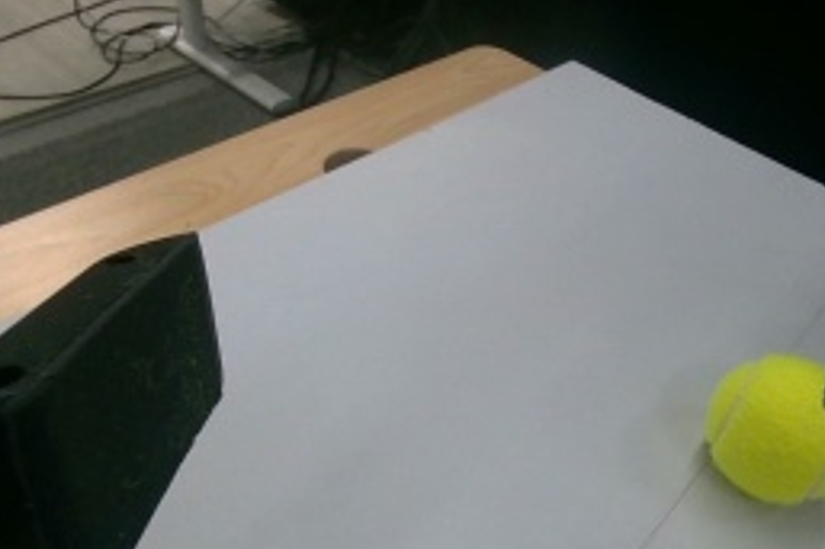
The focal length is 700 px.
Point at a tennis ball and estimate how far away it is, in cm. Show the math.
Location: (784, 447)
Opposite edges: (741, 364), (814, 497)
Size in the image = √((814 - 741)² + (497 - 364)²) = 152 px
Actual size ≈ 6.4 cm
Distance from the camera = focal length · actual size / size in the image = 700 · 6.4 / 152 = 29.5 cm
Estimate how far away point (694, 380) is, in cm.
38.0
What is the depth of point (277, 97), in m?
1.776
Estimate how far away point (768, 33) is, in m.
1.066
